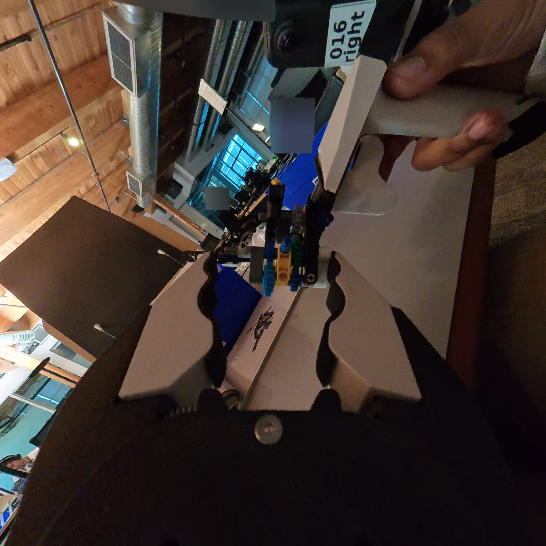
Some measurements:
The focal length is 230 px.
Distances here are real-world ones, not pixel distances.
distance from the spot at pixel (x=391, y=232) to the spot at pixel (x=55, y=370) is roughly 7.00 metres
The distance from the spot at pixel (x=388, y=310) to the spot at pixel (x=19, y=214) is 5.14 metres.
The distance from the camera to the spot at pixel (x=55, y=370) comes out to 4.90 metres.
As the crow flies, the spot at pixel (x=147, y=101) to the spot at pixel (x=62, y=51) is 0.89 metres.
